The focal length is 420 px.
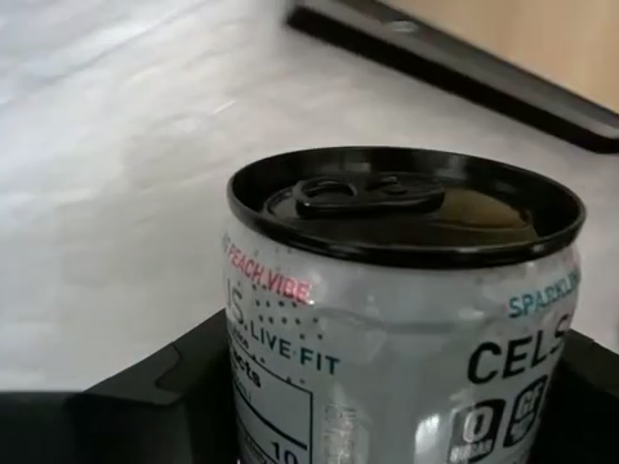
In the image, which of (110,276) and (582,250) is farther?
(582,250)

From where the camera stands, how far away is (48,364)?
0.546 ft

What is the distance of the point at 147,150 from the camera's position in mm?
165

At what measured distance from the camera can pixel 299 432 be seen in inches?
2.37

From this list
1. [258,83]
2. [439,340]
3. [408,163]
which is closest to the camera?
[439,340]

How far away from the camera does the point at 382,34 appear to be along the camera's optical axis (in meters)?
0.162

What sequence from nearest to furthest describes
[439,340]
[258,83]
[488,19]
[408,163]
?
1. [439,340]
2. [408,163]
3. [488,19]
4. [258,83]

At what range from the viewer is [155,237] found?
0.562 ft

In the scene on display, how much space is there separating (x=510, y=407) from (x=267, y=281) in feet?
0.126

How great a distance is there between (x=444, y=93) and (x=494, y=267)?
0.569 feet

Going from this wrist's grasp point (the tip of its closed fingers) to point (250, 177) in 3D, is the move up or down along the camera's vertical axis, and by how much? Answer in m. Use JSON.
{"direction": "up", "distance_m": 0.030}

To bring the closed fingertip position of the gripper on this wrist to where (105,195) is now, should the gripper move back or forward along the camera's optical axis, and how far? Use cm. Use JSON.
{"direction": "forward", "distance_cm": 5.4}

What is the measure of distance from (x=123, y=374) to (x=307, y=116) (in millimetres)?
142

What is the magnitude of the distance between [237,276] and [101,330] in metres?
0.136

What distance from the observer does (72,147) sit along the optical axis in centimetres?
15.7

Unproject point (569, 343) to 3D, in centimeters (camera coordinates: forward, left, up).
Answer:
(7.2, -4.6, -2.0)

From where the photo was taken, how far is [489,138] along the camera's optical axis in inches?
8.51

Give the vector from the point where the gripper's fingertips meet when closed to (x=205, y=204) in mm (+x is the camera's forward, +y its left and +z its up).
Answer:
(67, 56, 32)

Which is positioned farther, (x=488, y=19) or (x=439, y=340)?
(x=488, y=19)

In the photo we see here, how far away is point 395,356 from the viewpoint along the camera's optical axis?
0.052m

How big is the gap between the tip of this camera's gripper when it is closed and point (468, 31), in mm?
113

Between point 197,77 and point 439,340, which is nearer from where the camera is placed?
point 439,340

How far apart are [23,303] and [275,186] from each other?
0.441 ft

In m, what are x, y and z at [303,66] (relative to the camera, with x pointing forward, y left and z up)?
(0.180, 0.002, 0.071)

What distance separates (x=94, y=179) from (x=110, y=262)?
0.107 feet

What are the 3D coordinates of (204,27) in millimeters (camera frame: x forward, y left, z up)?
(165, 41, 80)

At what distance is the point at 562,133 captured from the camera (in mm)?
227
